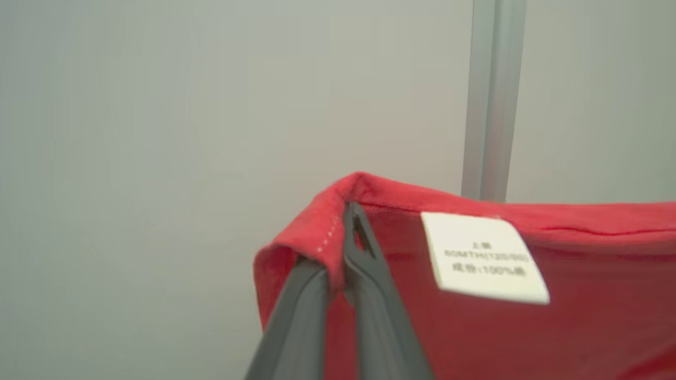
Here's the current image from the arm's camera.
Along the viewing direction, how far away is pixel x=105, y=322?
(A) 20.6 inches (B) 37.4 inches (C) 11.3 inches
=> C
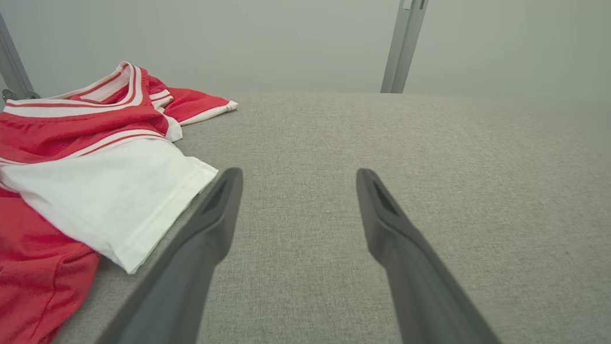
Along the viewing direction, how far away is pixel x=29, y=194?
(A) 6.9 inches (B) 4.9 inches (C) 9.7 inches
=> A
